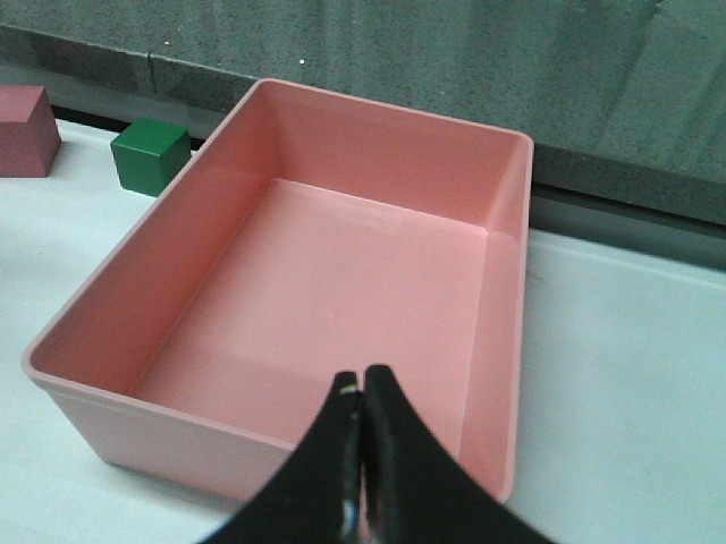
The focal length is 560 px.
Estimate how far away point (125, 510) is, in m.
0.33
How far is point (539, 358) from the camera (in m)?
0.43
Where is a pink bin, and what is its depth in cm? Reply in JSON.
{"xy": [338, 232], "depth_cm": 50.6}
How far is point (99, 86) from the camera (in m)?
0.56
